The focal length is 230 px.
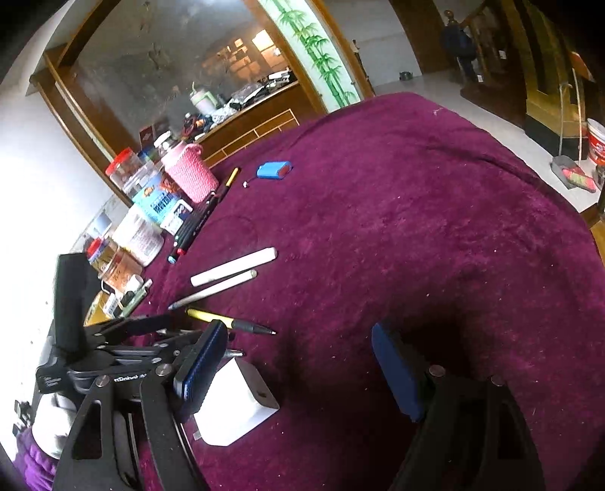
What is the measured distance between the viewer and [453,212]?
0.17m

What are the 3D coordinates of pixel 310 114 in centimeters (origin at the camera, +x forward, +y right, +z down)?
(98.0, 5.5, -71.6)

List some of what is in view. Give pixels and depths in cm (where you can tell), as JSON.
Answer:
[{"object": "cube", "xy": [236, 404], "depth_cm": 12.7}, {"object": "yellow pen", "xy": [226, 321]}]

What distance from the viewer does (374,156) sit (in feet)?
0.91

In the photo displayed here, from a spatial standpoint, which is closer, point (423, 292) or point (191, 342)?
point (423, 292)

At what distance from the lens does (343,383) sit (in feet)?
0.43

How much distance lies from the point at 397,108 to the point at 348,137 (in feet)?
0.45

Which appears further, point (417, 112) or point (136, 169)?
point (136, 169)

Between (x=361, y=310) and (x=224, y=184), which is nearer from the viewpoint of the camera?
(x=361, y=310)

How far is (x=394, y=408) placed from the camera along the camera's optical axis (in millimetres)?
105

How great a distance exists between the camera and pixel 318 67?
880mm

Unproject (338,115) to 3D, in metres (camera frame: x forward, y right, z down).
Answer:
(0.453, 0.090, -0.331)

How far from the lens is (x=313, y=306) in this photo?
181mm

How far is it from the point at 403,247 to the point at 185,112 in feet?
4.96

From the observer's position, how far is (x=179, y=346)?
167mm

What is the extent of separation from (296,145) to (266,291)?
0.35m

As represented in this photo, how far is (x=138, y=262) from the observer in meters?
0.43

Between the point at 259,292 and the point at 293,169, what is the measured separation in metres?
0.23
